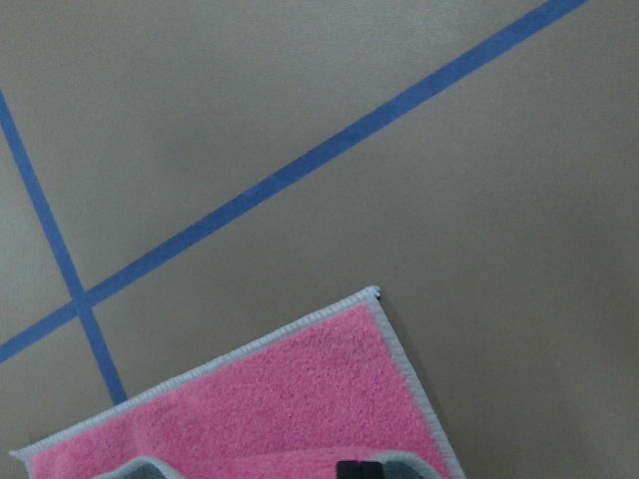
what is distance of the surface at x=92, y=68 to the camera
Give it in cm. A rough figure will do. Approximately 28cm.
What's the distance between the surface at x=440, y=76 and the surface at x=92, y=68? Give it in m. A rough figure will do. Approximately 0.21m.
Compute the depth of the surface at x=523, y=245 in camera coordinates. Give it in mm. Approximately 210mm.
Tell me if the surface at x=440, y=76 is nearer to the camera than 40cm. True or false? True.
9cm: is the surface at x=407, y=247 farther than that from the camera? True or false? True.
